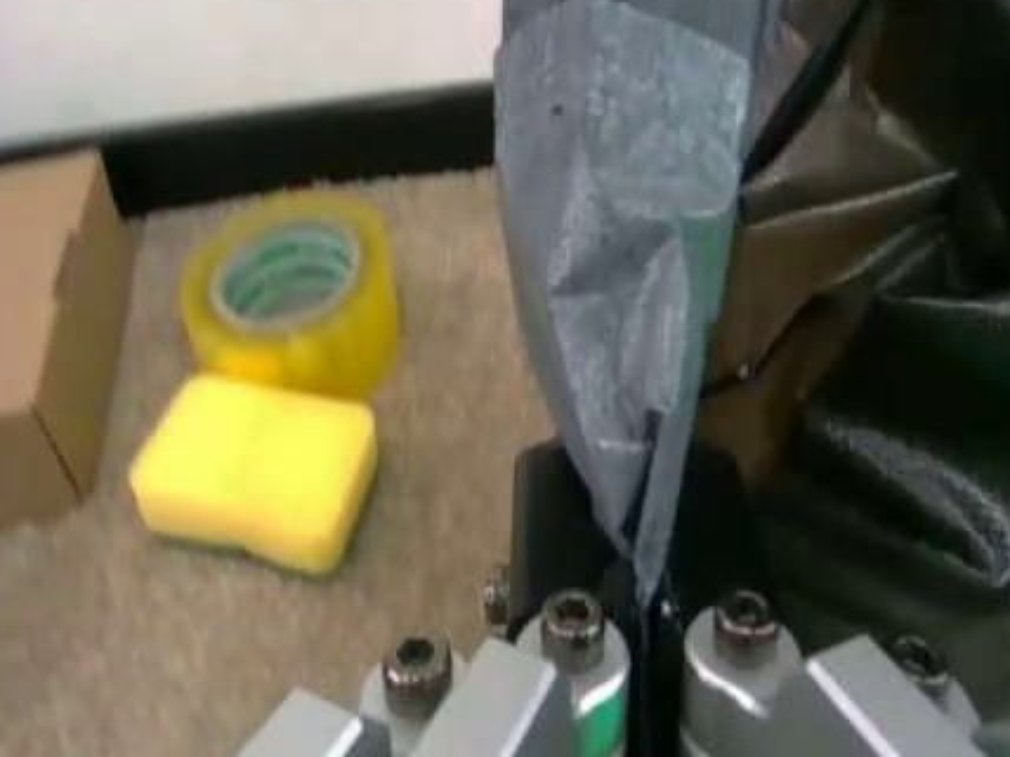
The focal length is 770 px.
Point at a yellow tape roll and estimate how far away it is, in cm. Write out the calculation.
Position in the image: (267, 333)
Opposite edges: (182, 294), (395, 294)
Apparent size = 395 − 182 = 213 px
Actual size ≈ 11.8 cm
Distance from the camera = focal length × actual size ÷ apparent size = 770 × 11.8 ÷ 213 = 42.7 cm
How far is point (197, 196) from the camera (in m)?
0.545
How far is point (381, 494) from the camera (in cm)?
38.8
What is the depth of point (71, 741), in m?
0.311
